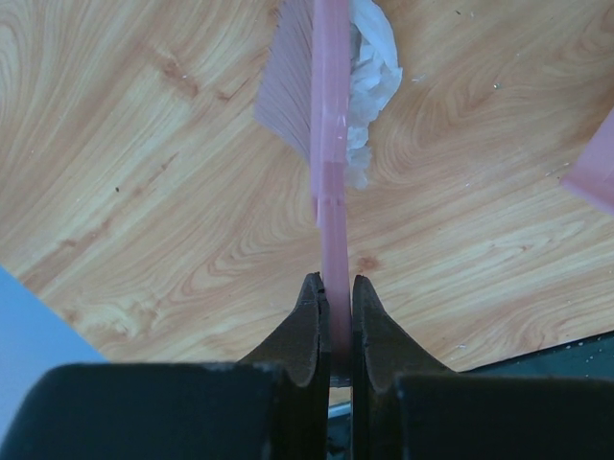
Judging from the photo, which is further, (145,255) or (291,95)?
(145,255)

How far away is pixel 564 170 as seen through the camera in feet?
0.677

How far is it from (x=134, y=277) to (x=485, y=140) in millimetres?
311

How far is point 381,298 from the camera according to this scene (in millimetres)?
296

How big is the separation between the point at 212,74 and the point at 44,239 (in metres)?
0.253

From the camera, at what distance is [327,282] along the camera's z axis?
115 mm

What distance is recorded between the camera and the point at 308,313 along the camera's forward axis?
102 millimetres

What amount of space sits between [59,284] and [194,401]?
0.460 metres

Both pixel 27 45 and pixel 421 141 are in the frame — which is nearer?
pixel 421 141

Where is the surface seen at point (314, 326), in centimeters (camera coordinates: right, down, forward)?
(0.2, 2.2, 9.4)

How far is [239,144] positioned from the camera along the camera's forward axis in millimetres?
271

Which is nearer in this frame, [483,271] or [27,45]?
[483,271]

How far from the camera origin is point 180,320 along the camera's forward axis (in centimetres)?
39.2

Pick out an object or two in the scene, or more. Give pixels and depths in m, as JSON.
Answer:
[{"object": "pink brush", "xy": [333, 220], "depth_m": 0.110}, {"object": "bristles", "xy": [283, 91], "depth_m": 0.237}]

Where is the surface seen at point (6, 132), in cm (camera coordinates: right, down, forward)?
(-23.0, -7.5, 34.0)

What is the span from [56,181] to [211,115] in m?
0.167

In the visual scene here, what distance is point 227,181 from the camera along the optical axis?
289 mm

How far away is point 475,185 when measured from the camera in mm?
228
